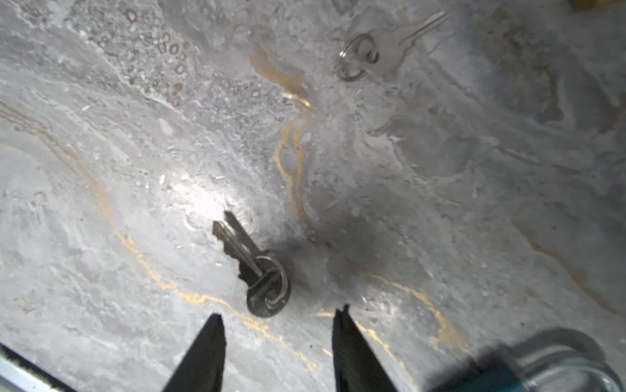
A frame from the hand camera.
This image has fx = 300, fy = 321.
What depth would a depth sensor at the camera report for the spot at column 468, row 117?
The spot at column 468, row 117 has a depth from the camera of 4.3 inches.

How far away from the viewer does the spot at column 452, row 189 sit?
The distance between the lens and the spot at column 452, row 189 is 4.6 inches.

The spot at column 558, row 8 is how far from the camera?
The distance between the lens and the spot at column 558, row 8 is 4.0 inches.

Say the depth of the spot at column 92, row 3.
Relative to the camera, the spot at column 92, row 3 sits at a depth of 3.9 inches.

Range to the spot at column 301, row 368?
The distance from the camera to the spot at column 301, row 368 is 5.3 inches.

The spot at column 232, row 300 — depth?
The estimated depth of the spot at column 232, row 300 from the camera is 5.0 inches.

